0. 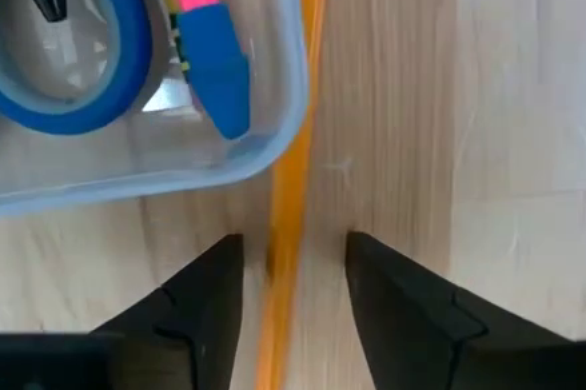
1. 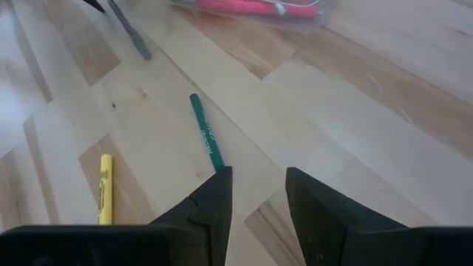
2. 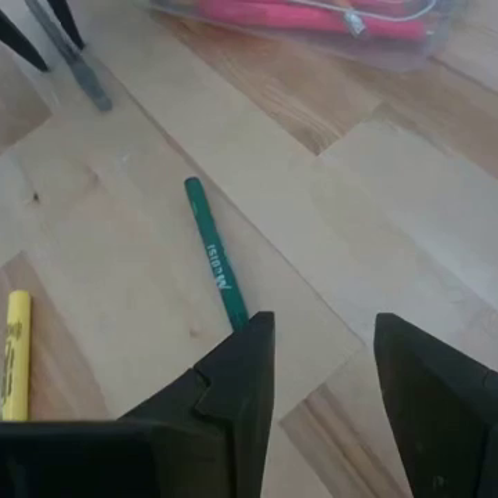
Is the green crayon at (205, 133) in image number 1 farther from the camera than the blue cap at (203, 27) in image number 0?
yes

